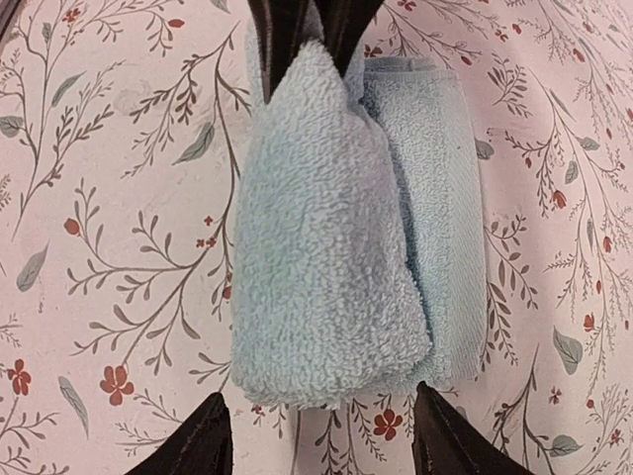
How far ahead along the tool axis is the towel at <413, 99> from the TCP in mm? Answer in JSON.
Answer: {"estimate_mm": 105}
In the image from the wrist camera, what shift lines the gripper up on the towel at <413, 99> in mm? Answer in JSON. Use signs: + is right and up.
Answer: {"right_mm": 47, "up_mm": 83}
